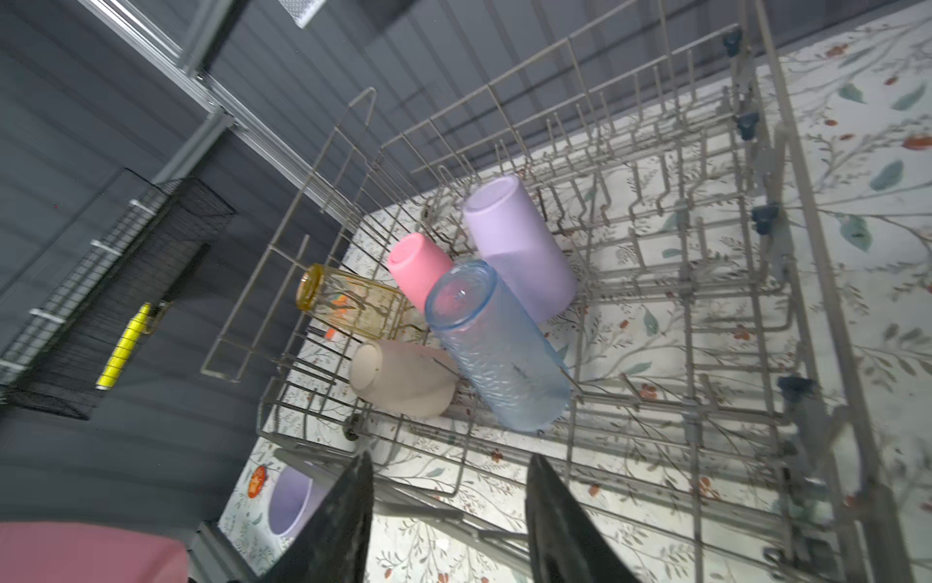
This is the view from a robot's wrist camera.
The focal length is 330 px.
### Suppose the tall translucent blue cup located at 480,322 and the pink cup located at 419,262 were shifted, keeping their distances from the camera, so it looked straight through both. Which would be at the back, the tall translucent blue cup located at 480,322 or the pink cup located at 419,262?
the pink cup

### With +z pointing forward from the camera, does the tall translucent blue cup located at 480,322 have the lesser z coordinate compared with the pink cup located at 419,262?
yes

